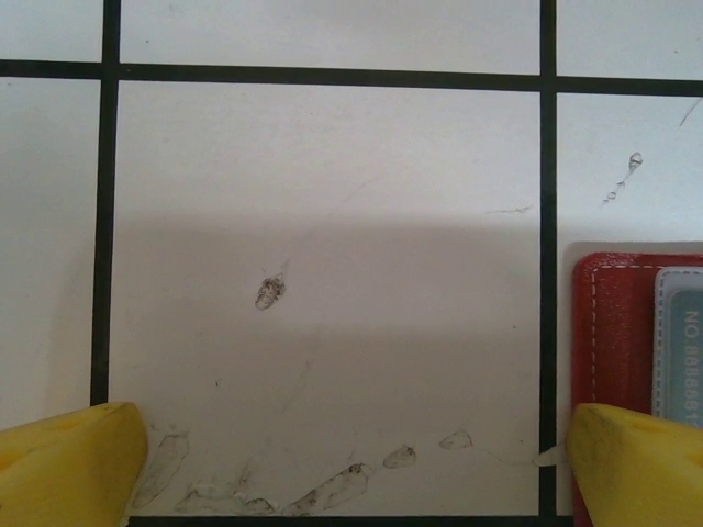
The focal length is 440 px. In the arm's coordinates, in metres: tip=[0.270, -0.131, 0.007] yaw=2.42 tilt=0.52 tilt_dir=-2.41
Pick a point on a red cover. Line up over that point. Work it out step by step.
Red cover: pixel (613, 282)
Where the gripper would land: (355, 421)
Offset right in the image: about 0.057 m
Offset up in the image: about 0.030 m
Image right, in the arm's axes = (cos(yaw), sin(yaw)) = (cos(2.42), sin(2.42)) = (-0.751, 0.661)
Image up, in the arm's axes = (-sin(yaw), cos(yaw)) = (-0.661, -0.751)
Move = offset right * image right + offset up * image up = 0.057 * (-0.751, 0.661) + 0.030 * (-0.661, -0.751) = (-0.063, 0.015) m
Target = tip + move = (0.270, -0.131) + (-0.063, 0.015) = (0.207, -0.116) m
Distance to move = sqrt((-0.063)^2 + 0.015^2) = 0.065 m
Lined up to begin with (within 0.02 m)? 0.065 >= 0.02, so no
